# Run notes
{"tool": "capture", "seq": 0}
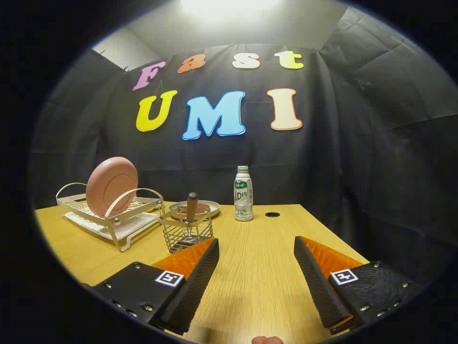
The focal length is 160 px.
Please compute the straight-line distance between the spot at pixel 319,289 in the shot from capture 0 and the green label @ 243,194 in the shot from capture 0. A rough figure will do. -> 43 centimeters.
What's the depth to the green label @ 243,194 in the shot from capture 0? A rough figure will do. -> 49 centimeters.
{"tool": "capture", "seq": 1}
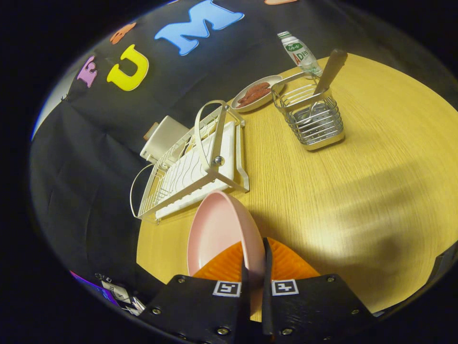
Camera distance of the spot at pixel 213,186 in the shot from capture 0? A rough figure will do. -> 78 centimeters.
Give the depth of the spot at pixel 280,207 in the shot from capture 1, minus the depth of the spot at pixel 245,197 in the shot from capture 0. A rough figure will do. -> -28 centimeters.
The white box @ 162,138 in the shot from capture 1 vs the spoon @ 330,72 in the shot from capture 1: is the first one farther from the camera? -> Yes.
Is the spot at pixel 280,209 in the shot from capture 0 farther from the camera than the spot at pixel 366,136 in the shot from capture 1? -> Yes.
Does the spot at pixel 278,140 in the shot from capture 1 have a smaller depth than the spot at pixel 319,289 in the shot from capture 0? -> No.
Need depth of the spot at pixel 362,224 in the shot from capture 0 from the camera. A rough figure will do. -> 46 centimeters.
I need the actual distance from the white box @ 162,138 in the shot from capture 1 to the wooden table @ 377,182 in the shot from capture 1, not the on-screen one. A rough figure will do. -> 67 centimeters.
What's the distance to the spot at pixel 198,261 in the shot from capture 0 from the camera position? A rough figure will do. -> 10 centimeters.
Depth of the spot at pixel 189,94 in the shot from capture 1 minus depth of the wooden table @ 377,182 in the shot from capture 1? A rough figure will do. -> 55 centimeters.
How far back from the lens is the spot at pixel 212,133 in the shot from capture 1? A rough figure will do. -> 54 centimeters.
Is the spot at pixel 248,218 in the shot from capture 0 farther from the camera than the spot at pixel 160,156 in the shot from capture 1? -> No.
